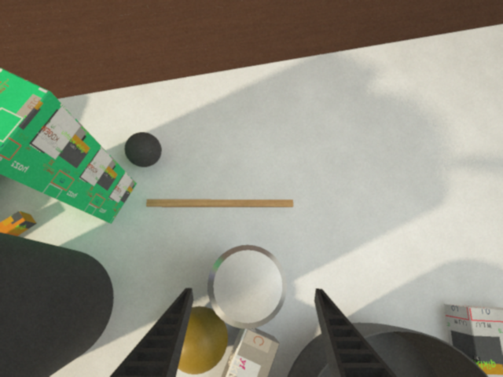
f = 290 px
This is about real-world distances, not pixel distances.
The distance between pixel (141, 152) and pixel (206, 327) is 19 centimeters.
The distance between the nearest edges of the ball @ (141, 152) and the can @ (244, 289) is 13 centimeters.
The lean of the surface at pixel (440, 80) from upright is 90°.
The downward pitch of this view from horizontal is 72°.
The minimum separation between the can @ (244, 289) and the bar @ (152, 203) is 6 centimeters.
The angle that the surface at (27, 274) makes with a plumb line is 2°.
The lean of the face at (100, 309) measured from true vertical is 2°.
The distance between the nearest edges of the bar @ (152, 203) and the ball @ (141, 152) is 4 centimeters.
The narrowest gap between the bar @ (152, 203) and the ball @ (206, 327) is 11 centimeters.
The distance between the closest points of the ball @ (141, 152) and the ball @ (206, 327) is 16 centimeters.
